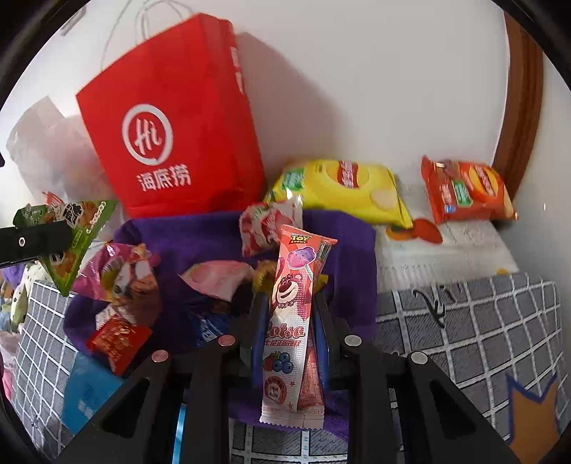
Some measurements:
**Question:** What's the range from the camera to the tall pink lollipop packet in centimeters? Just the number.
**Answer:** 9.9

